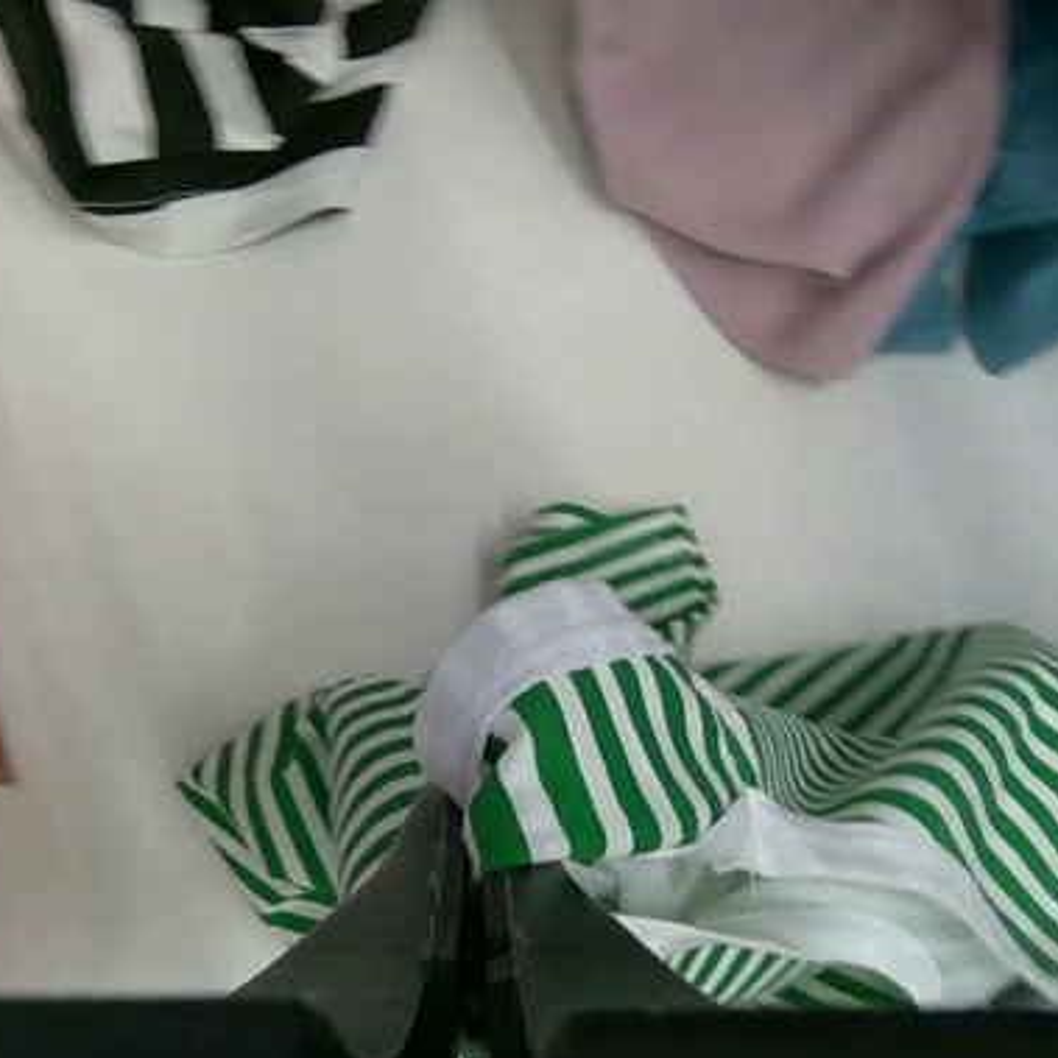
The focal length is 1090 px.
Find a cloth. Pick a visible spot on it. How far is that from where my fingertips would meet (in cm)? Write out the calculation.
Where the fingertips would meet: pixel (484, 821), depth ≈ 14.9 cm
Cloth: pixel (802, 152), depth ≈ 36.4 cm
Ahead = object depth - fingertip depth = 36.4 - 14.9 = 21.5 cm
Right of the fingertips ≈ 10.4 cm
Down from the fingertips ≈ -19.7 cm
Distance = √(ahead² + right² + down²) = √(21.5² + 10.4² + (-19.7)²) = 31.0 cm
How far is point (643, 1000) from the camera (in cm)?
7.9
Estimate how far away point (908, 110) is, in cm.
35.8
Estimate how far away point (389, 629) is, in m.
0.34
